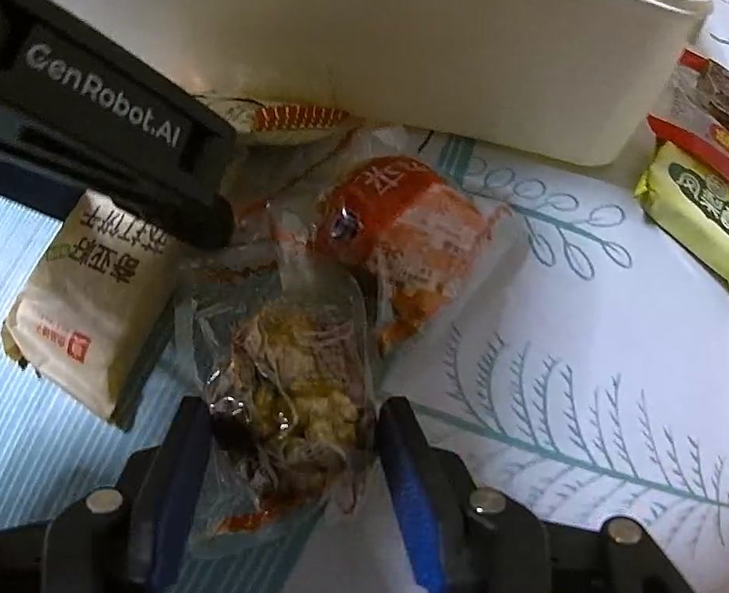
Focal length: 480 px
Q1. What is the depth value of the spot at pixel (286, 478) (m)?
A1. approximately 0.108 metres

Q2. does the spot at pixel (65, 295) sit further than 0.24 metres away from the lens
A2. no

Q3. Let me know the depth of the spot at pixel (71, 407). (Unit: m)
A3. approximately 0.148 metres

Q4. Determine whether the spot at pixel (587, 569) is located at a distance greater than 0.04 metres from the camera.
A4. yes

